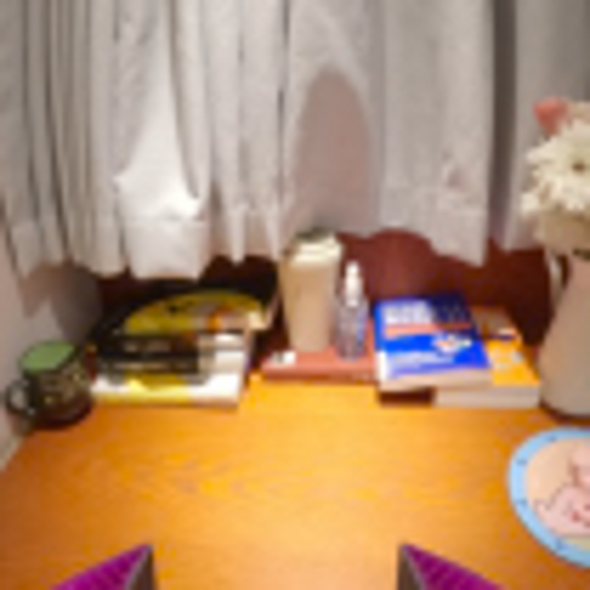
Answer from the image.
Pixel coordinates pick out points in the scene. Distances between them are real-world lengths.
how far is it the spot at column 144, row 25 to the spot at column 490, row 116 -> 0.400 meters
Give me the direct distance from the spot at column 530, row 263 to the spot at column 241, row 42. -> 0.546 meters
For this image, determine the depth of the spot at column 144, row 25. -> 0.483 meters
From the camera, how far is the spot at column 399, row 246? -> 0.755 meters
How far off is the spot at column 530, row 263 from whoever took this picture? -> 0.740 meters
Can you tell how far the spot at column 490, row 116 is from the camera? -> 0.512 meters
please estimate depth for the spot at column 241, row 42 -> 0.492 meters
From this vantage point, how far off is the spot at column 133, row 224? -> 0.539 meters
